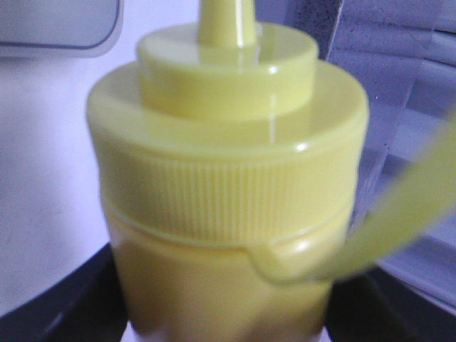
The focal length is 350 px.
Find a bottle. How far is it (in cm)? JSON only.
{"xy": [229, 133], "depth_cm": 6.2}
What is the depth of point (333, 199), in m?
0.072
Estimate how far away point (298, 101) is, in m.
0.070
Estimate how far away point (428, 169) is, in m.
0.083
